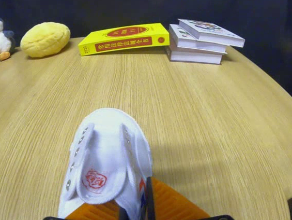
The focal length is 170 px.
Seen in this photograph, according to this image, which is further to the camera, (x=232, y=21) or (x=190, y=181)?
(x=232, y=21)

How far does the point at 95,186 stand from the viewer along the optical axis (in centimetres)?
11.1

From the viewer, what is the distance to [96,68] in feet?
1.282

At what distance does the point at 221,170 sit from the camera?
0.200m

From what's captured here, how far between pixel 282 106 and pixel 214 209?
1.102 ft

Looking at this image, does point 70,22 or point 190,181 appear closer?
point 190,181

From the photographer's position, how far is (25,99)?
29.4 cm

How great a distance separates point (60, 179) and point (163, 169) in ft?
0.435

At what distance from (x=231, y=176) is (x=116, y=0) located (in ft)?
2.483

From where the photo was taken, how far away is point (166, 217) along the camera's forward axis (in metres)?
0.082

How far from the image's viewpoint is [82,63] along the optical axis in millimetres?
409

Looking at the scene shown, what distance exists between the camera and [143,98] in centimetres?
31.0

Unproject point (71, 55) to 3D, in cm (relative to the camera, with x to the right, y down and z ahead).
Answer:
(-22.3, -19.1, 45.4)

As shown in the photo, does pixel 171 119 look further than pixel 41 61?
No

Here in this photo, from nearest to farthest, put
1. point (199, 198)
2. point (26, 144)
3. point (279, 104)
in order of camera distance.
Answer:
point (199, 198) < point (26, 144) < point (279, 104)

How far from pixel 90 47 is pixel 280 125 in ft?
1.709

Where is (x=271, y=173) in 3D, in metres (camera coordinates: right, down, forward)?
(0.194, 0.110, 0.189)

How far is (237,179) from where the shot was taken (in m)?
0.187

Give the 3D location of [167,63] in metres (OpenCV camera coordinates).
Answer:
(0.057, -0.137, 0.423)

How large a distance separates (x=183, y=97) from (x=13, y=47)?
0.714 metres

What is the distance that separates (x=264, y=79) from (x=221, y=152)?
347 millimetres

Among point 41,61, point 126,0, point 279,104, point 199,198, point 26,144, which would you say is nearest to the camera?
point 199,198

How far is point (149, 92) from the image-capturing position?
0.326 meters
